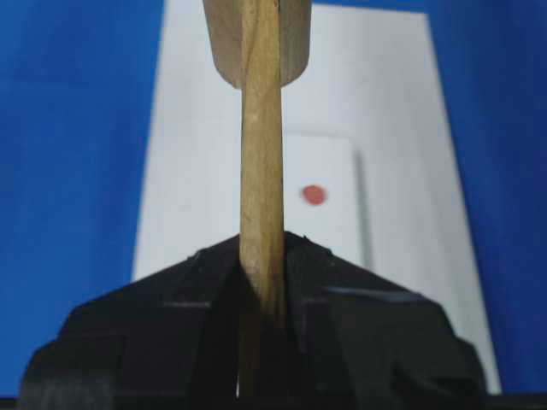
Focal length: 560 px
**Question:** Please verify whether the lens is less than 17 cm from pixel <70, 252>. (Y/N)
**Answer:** N.

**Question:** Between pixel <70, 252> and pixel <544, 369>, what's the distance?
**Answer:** 301 mm.

